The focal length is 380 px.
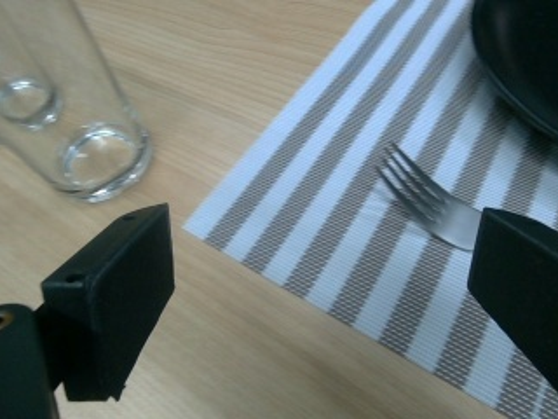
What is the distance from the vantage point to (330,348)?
0.15 metres

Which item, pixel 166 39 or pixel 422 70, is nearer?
pixel 422 70

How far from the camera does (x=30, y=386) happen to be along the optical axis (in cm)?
4.8

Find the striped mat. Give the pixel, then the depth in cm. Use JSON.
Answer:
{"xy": [333, 217], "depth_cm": 18.3}

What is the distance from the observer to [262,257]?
0.18 m

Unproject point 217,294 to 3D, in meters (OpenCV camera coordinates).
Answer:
(-0.027, 0.038, 0.169)

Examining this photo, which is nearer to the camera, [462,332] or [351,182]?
[462,332]

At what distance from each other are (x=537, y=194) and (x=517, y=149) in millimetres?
29

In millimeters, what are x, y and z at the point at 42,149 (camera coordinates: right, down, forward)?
(-101, -26, 163)

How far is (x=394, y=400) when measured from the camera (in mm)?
139

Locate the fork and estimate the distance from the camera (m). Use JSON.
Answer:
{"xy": [428, 206], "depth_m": 0.177}

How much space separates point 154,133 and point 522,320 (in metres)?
0.21

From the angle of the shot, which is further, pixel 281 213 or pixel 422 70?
pixel 422 70

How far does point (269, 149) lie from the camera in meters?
0.21

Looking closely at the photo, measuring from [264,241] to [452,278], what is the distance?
0.278 feet

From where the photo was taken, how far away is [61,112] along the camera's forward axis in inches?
6.04

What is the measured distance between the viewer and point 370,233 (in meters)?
0.18

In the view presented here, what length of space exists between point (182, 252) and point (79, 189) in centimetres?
6.2

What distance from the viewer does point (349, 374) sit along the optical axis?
0.476 feet
